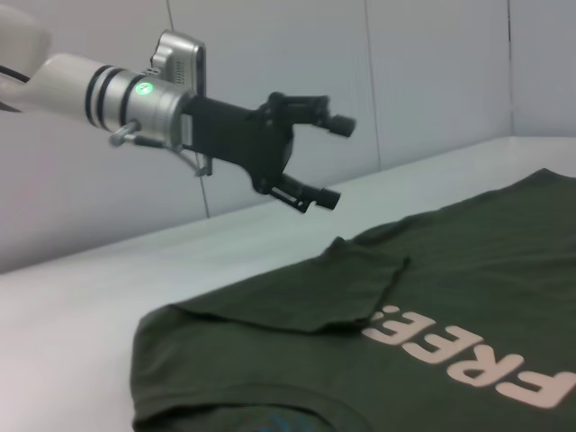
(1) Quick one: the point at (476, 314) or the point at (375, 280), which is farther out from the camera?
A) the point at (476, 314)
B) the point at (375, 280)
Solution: B
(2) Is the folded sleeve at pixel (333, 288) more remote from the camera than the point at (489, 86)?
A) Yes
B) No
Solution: B
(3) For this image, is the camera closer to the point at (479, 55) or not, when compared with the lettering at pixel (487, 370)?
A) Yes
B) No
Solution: B
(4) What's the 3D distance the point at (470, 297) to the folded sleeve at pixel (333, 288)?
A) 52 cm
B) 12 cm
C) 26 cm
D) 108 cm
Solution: B
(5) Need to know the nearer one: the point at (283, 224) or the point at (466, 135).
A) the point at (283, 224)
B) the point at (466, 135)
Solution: A
